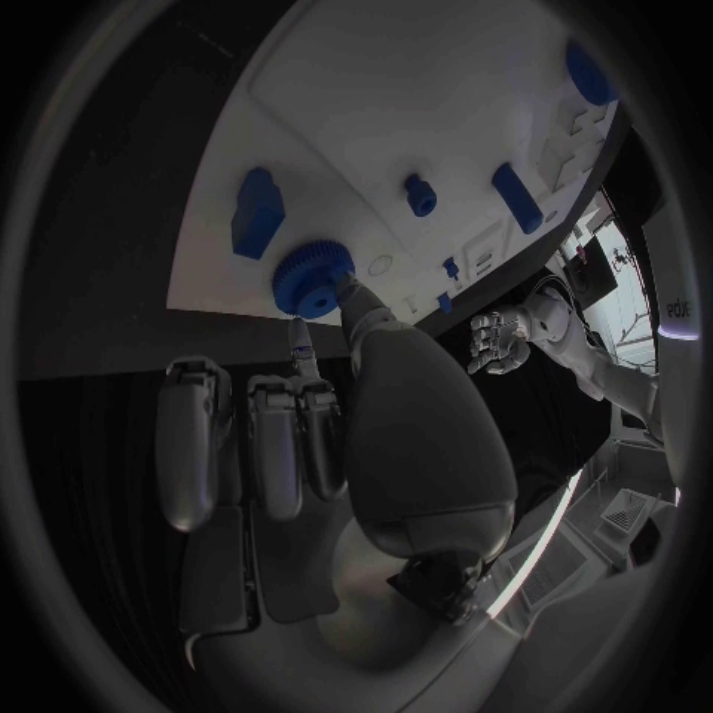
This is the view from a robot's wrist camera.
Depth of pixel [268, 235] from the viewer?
65 millimeters
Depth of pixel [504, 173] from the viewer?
82 millimeters
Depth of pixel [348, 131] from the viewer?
55 millimeters
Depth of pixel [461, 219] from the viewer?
122 millimeters
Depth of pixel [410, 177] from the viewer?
80 millimeters
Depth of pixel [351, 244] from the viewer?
130 millimeters
